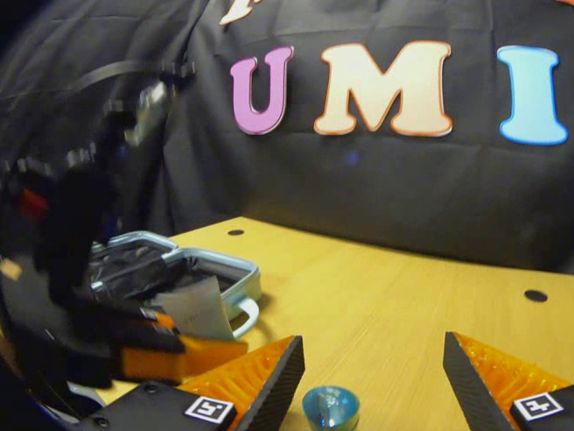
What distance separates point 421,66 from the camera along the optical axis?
586 mm

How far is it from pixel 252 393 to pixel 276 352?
0.043 metres

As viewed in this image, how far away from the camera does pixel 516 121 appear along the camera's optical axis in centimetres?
47.8

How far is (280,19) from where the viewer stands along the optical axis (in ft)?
2.662

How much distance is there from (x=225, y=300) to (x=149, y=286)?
210 mm

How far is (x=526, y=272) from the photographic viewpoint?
490 millimetres

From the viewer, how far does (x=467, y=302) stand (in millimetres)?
435

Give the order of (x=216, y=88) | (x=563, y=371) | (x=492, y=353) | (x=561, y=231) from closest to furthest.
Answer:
(x=492, y=353) → (x=563, y=371) → (x=561, y=231) → (x=216, y=88)

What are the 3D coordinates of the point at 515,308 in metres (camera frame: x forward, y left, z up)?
(0.375, -0.417, -0.211)

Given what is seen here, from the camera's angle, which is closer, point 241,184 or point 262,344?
point 262,344

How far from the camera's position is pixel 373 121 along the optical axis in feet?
2.267

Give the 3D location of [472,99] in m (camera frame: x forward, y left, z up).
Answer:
(0.535, -0.436, 0.341)

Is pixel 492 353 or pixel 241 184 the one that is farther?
pixel 241 184

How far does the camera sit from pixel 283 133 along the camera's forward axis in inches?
34.00

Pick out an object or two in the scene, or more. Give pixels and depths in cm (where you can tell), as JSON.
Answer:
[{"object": "table", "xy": [411, 333], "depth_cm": 38.4}, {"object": "suitcase", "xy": [199, 272], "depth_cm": 59.1}, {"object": "white tube", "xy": [193, 307]}, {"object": "blue-green bottle", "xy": [332, 420]}]

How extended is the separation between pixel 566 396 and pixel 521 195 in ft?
2.235

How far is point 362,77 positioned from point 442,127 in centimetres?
27.9

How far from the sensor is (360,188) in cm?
75.4
